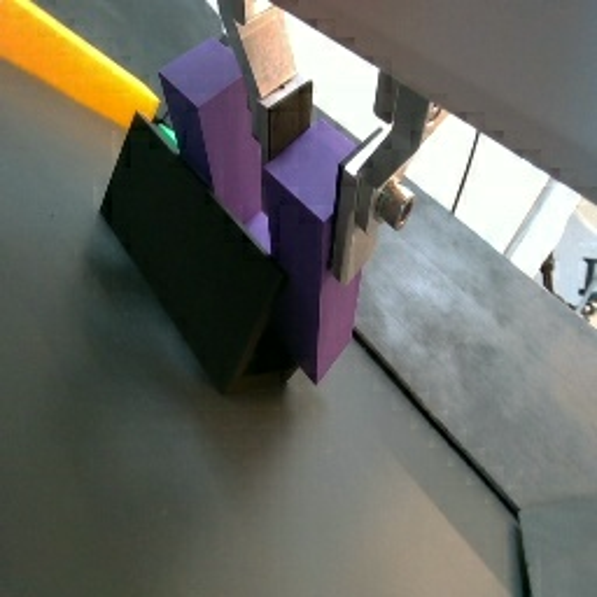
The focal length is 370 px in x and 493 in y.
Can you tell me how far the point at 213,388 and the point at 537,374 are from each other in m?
0.343

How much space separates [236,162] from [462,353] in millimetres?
287

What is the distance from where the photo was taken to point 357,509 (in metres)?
0.164

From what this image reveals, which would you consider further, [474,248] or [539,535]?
[474,248]

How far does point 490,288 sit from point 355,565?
13.65 inches

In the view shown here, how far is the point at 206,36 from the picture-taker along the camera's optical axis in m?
0.610

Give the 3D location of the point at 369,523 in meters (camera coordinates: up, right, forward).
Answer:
(-0.075, 0.035, 0.163)

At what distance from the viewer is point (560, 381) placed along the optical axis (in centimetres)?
35.6

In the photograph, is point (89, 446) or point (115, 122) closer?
point (89, 446)

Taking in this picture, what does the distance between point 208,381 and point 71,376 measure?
0.191ft

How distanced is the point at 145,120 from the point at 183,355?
0.101 m

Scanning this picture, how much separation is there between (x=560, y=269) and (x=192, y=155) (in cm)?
279.0

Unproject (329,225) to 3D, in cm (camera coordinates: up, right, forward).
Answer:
(1.9, 1.3, 12.5)

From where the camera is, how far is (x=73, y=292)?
145 millimetres

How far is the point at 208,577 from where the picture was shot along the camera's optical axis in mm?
97

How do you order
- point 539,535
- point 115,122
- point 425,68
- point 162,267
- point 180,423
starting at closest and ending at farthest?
point 425,68, point 180,423, point 162,267, point 539,535, point 115,122

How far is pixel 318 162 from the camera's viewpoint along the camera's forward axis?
13.2 centimetres

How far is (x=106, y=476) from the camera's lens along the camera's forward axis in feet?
0.324

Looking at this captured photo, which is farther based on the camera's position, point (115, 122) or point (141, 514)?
point (115, 122)

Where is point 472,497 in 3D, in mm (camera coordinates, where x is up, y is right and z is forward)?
(-110, 135, 270)

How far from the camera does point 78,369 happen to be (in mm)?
119

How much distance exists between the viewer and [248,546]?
0.112 meters

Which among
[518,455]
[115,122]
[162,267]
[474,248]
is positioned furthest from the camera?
[474,248]
